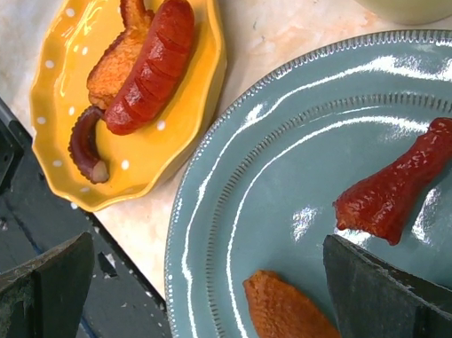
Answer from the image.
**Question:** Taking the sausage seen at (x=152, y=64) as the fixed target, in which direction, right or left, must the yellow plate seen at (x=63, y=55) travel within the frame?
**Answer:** right

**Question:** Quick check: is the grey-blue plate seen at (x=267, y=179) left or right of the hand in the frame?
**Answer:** right

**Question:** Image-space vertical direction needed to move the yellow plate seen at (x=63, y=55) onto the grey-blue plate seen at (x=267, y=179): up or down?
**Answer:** down

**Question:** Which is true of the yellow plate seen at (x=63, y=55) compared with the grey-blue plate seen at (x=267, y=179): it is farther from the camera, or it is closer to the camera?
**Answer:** farther

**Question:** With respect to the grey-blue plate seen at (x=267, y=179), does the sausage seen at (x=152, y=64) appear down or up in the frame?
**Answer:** up

